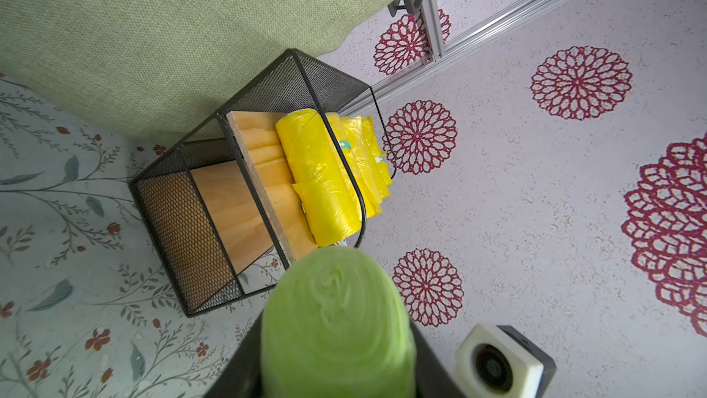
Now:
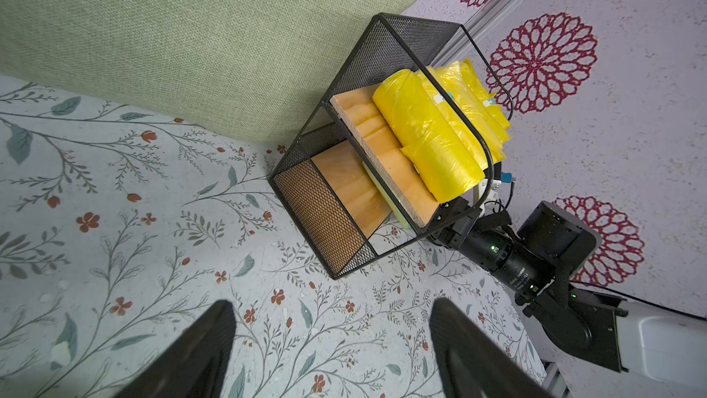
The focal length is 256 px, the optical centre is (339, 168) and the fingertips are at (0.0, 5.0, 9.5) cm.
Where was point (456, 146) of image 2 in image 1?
[342, 194]
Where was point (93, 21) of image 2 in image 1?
out of view
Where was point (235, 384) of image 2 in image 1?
out of view
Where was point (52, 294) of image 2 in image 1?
out of view
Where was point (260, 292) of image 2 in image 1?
[69, 334]
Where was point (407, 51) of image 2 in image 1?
[312, 93]
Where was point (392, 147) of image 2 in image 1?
[284, 181]
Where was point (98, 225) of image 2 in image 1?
out of view
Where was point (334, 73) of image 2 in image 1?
[239, 88]
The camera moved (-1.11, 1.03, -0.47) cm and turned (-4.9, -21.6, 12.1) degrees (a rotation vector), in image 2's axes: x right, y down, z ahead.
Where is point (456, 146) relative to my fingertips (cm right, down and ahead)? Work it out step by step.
Match in image 1: (342, 194)
Lens distortion: small, but non-square pixels can throw off triangulation
Depth ≈ 24.6 cm
Right of the camera ≈ 11.3 cm
Down from the camera ≈ -1.9 cm
From the fingertips = (right, down, depth) - fingertips = (11.3, -1.9, 24.6) - (0.0, 5.0, 9.5) = (11.3, -6.9, 15.1) cm
Between the fingers? no
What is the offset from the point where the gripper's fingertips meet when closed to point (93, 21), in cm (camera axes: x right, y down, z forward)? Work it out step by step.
Match in image 1: out of view, so can't triangulate
Depth ≈ 19.5 cm
Right of the camera ≈ -18.8 cm
Down from the camera ≈ -10.6 cm
From the fingertips = (right, down, depth) - fingertips = (-18.8, -10.6, 19.5) - (0.0, 5.0, 9.5) = (-18.8, -15.6, 10.0) cm
Between the fingers? no
